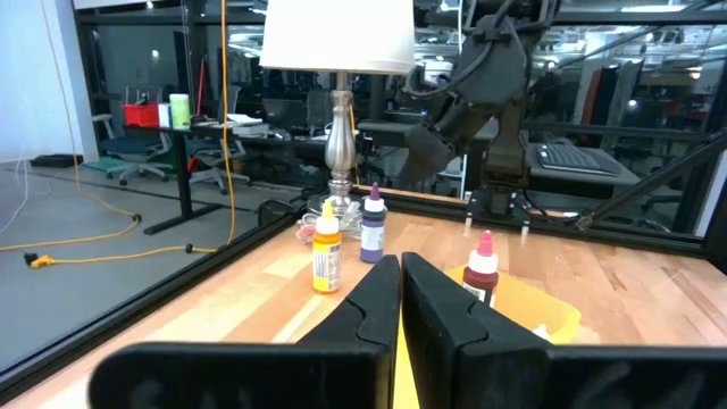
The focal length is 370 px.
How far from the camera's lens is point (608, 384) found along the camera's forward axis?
3.5cm

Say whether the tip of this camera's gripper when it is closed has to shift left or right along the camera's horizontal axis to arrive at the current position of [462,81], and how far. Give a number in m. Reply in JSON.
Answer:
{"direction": "right", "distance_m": 0.081}

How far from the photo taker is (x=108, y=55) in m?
3.036

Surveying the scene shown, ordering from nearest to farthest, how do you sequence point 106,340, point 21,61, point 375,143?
1. point 106,340
2. point 375,143
3. point 21,61

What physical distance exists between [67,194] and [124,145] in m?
0.560

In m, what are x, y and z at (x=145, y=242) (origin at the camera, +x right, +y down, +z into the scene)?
(-1.273, 0.197, 2.105)

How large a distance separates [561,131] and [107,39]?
363.3 cm

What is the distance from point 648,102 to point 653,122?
13.6 centimetres

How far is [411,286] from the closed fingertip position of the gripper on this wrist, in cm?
2.5

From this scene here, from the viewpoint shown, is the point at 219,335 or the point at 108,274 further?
the point at 108,274

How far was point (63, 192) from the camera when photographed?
2910 mm

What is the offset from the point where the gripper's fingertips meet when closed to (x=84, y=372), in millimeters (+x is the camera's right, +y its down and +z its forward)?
(-256, 124, 208)

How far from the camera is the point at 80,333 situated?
0.340 meters

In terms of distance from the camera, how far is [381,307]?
0.070 metres

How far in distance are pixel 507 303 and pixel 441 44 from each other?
2.257 metres

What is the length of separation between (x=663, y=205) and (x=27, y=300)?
3188 millimetres

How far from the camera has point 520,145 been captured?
0.660 meters

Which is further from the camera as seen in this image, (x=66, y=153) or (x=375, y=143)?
(x=66, y=153)

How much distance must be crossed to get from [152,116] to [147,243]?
73.2 cm

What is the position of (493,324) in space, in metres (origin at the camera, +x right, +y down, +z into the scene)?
(0.022, 0.020, 0.063)

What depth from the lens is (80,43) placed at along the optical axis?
117.51 inches

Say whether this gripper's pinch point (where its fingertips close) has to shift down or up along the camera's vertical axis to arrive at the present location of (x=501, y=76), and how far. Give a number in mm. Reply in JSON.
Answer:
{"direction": "up", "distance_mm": 141}

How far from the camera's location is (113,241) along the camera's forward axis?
2102mm

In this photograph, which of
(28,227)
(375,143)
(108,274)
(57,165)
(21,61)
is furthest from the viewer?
(57,165)

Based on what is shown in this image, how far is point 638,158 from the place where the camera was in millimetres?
2463

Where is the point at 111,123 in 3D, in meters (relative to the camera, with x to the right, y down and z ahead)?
(-2.209, -0.737, 3.154)

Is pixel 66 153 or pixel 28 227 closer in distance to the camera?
pixel 28 227
